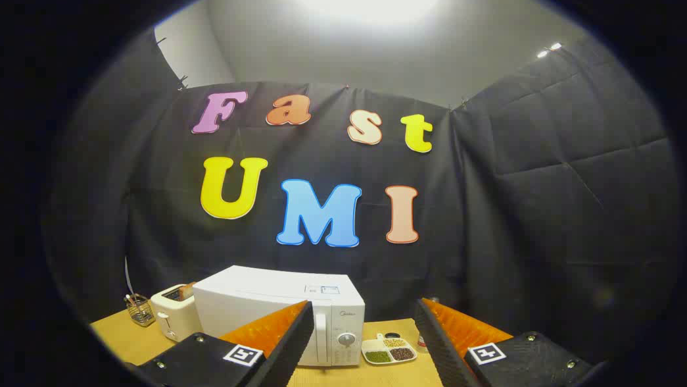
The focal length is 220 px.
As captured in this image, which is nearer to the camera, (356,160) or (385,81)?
(356,160)

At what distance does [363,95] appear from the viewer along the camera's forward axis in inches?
43.84

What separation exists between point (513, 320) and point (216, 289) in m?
0.910

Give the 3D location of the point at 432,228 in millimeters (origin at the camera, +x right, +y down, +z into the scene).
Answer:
(411, 182, 928)

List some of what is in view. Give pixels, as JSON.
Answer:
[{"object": "small spotlight", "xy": [549, 50]}]

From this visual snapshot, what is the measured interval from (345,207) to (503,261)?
691 millimetres

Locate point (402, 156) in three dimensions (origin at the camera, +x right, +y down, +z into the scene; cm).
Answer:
(28.3, -21.5, 102.3)

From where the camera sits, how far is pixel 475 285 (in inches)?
26.32

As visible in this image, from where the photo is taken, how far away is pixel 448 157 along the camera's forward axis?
0.989 m

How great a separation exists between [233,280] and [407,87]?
147.9cm

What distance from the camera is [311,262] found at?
0.836 m

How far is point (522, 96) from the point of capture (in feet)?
1.923

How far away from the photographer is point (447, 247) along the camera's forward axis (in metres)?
0.864

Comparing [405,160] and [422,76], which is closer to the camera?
[405,160]

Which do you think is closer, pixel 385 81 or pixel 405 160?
pixel 405 160

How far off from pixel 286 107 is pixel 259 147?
0.290m

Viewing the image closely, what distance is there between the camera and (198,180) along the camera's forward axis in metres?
0.843

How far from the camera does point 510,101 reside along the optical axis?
658 millimetres
